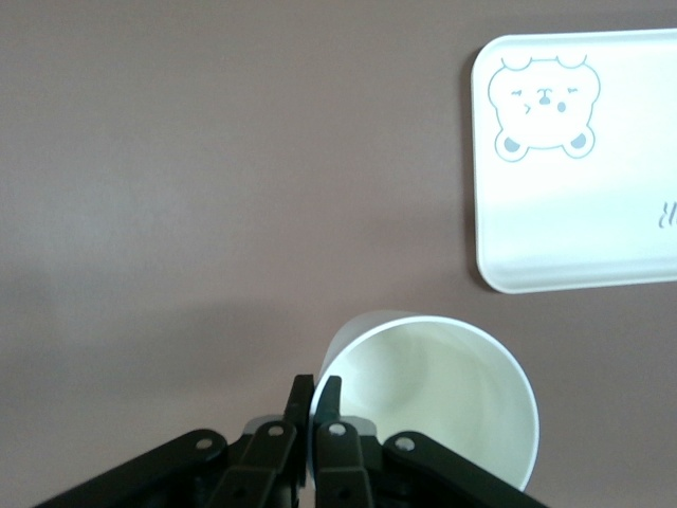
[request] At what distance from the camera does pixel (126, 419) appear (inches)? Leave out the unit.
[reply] 14.6
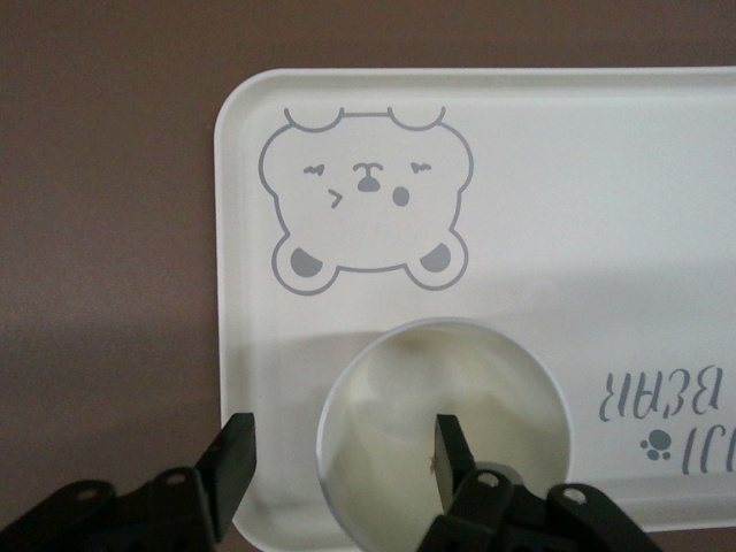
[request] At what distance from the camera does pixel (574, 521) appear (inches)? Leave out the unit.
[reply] 3.8
